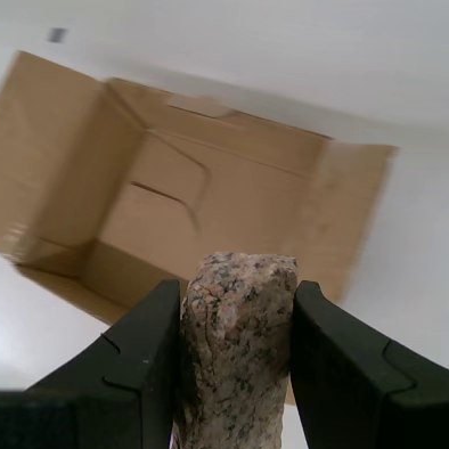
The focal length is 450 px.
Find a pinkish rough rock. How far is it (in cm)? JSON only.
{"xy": [237, 303], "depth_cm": 9.0}
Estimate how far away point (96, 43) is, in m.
0.60
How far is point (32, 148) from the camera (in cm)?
39.9
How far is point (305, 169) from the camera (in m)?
0.42
